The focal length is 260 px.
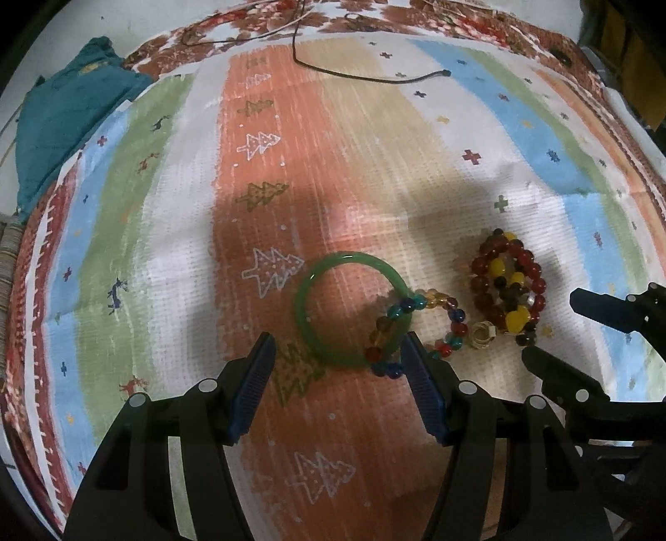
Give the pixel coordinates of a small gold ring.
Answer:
(482, 335)

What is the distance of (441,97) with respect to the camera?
0.235 m

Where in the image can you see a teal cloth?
[63,121]

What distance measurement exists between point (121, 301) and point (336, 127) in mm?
248

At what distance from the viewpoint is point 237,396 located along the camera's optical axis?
0.238 ft

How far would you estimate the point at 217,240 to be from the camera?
6.76 inches

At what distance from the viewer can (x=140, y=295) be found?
158 mm

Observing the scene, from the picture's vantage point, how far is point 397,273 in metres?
0.166

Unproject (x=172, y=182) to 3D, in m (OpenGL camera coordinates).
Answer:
(-0.157, 0.087, -0.195)

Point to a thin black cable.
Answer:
(354, 77)

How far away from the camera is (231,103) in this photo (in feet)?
0.768

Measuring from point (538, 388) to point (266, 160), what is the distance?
0.946 ft

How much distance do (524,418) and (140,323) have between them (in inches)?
9.13

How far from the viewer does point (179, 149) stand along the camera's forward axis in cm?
21.2

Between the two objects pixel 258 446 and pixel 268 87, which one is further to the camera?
pixel 268 87

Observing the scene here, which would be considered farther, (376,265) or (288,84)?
(288,84)

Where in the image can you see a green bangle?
(303,308)

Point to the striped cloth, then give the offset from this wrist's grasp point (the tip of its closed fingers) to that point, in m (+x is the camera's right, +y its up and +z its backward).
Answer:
(375, 167), offset (0.031, 0.123, -0.065)

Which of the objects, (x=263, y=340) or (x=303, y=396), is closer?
(x=263, y=340)

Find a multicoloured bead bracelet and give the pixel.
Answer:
(458, 316)

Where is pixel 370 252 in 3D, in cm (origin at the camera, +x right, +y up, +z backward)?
(2.2, 1.5, -17.1)

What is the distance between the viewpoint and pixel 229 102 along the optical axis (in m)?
0.235

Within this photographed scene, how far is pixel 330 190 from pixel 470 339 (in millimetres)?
147
